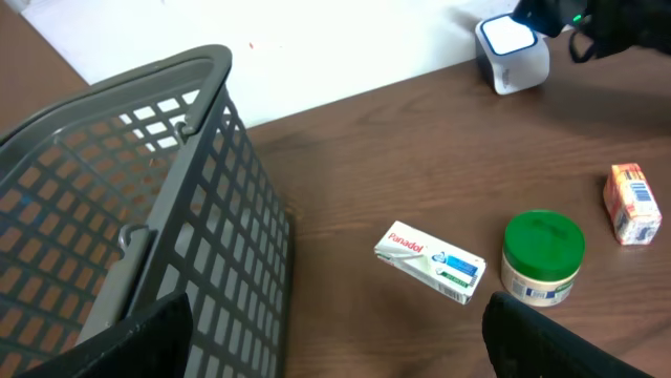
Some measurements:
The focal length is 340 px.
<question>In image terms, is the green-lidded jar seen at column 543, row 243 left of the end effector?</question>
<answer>no</answer>
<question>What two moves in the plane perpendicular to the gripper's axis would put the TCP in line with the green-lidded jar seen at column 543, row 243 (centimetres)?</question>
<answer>To line the gripper up with the green-lidded jar seen at column 543, row 243 in its own frame, it should move 18.8 centimetres to the right and 10.8 centimetres down.</answer>
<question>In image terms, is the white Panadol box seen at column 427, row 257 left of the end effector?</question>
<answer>no</answer>
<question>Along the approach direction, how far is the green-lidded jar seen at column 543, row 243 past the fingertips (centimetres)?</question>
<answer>In the pointing direction, the distance still to close between the jaws and the green-lidded jar seen at column 543, row 243 is 18.5 centimetres.</answer>
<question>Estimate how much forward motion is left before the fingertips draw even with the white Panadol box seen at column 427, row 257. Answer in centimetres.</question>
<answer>The axial distance from the jaws to the white Panadol box seen at column 427, row 257 is 24.9 centimetres.</answer>
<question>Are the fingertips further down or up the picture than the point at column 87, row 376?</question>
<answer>The fingertips are further up in the picture.</answer>
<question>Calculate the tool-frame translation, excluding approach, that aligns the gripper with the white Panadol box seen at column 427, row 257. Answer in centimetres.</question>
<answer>In the tool frame, pointing the fingers straight at the white Panadol box seen at column 427, row 257 calls for a shift of 10.4 centimetres to the right and 17.3 centimetres down.</answer>
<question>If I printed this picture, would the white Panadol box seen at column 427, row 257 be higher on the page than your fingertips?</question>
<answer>Yes.</answer>
